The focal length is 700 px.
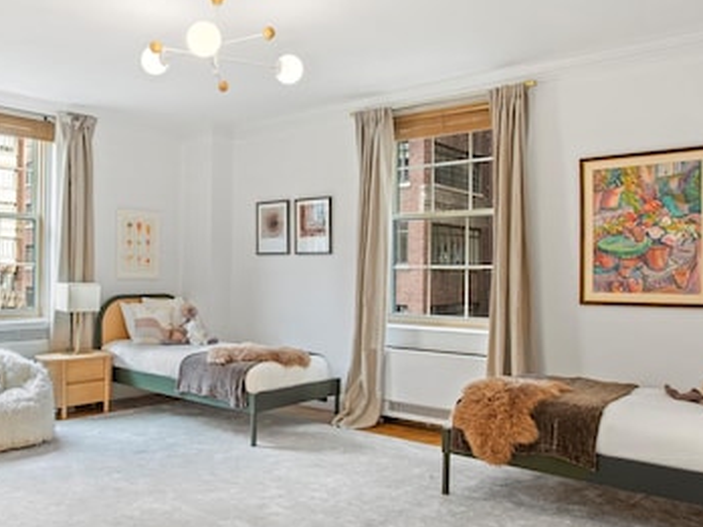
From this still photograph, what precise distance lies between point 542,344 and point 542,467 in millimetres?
1538

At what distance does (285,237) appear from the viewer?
21.5 ft

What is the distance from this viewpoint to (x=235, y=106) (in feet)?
20.1

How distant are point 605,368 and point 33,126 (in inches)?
188

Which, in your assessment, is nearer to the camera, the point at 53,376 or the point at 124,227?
the point at 53,376

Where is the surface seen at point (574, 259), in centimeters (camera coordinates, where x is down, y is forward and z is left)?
(-3, 500, -147)

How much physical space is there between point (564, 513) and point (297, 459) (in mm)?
1610

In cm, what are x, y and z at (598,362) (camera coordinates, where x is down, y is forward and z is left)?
(65, 490, -159)

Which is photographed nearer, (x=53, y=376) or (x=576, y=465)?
(x=576, y=465)

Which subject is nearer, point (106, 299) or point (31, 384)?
point (31, 384)

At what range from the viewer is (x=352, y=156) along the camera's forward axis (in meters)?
6.12

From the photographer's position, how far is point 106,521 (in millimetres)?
3196

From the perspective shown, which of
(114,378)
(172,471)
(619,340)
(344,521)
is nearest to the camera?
(344,521)

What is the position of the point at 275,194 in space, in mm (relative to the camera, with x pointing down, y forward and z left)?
(-650, 6628, 731)

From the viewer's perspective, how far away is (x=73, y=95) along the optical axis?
5.60 m

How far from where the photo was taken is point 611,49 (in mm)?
4796

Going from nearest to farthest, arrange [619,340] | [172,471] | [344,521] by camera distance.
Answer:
[344,521], [172,471], [619,340]

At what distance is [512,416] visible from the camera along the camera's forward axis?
147 inches

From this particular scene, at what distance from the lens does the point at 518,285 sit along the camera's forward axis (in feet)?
16.5

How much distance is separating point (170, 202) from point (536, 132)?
11.6 ft

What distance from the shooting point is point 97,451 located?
14.6 ft

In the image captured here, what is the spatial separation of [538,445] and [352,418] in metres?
2.17

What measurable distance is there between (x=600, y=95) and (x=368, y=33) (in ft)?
5.44
